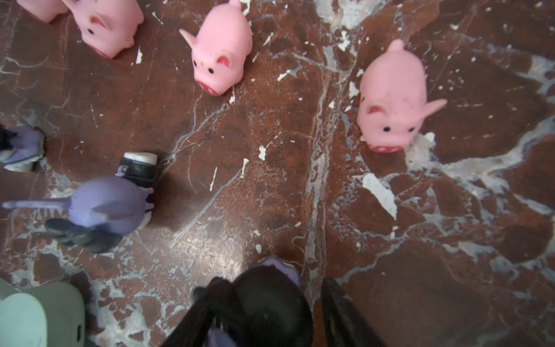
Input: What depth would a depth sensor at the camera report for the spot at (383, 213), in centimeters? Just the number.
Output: 11.3
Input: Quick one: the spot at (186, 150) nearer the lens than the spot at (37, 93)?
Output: Yes.
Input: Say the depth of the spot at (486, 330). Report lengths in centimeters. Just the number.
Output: 10.0
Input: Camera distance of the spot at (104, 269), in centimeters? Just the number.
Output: 13.3
